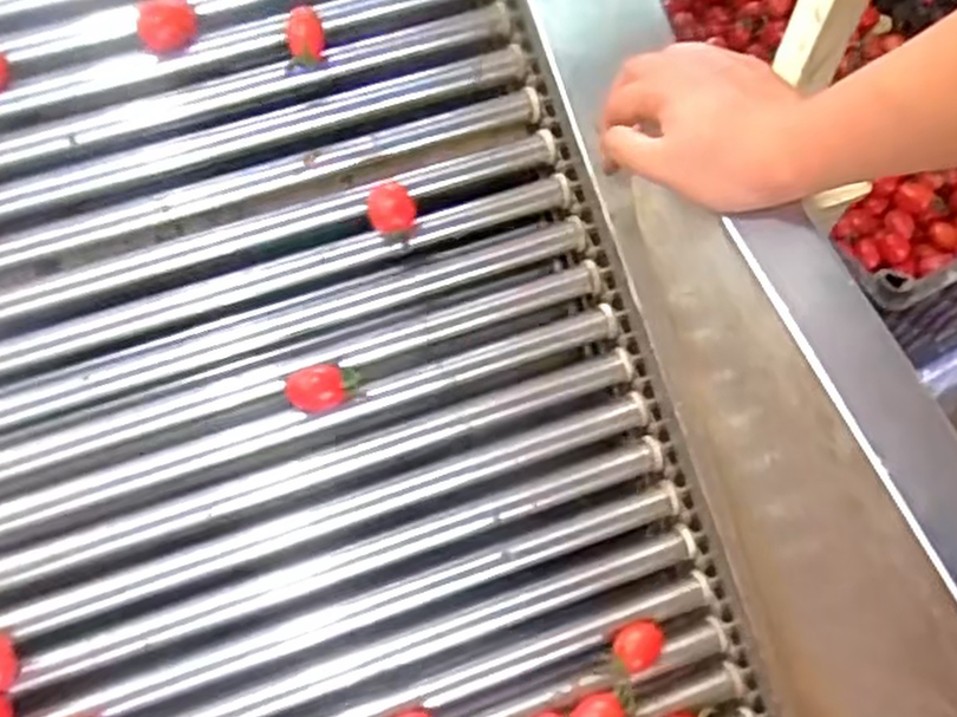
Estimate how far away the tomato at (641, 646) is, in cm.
56.8
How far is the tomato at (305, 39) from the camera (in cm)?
58.3
